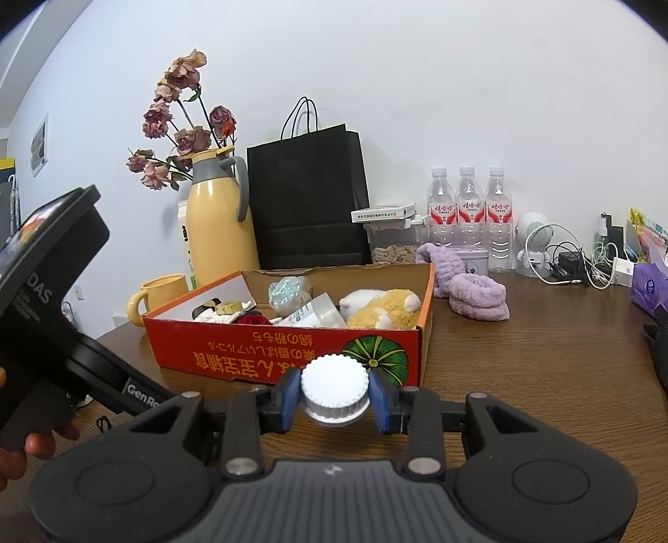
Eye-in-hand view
Pick the nearer of the spot at pixel (452, 117) and the spot at pixel (171, 233). -> spot at pixel (452, 117)
How far back from the lens is the spot at pixel (393, 257) (inches)? No need to be exact. Digits only. -> 23
Now find how far the spot at pixel (452, 117) is from the spot at pixel (505, 99). (in inches) No need to be exact. Digits only. -> 6
What's the range from the camera to the spot at pixel (448, 164) (inches)? No need to be exact. Digits only. -> 24
Is the separation between the spot at pixel (392, 92) and the camera under 10 inches? (yes/no) -> No
Let me know the depth of the spot at pixel (505, 99). (in inches) No need to be exact. Digits only. -> 20
How far apart are the spot at pixel (392, 92) and the spot at pixel (171, 233) in real space, point to point (inches)? No need to be exact. Digits only. -> 32
